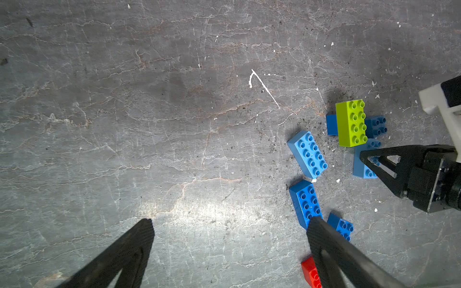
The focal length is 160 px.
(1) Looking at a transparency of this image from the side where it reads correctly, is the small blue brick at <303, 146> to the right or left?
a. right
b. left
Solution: a.
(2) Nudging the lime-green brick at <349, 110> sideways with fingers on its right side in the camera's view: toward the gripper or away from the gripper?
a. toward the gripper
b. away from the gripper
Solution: a.
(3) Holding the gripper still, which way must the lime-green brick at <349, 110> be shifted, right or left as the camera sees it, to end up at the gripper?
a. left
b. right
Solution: a.
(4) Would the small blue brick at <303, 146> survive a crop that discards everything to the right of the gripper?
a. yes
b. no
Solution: b.
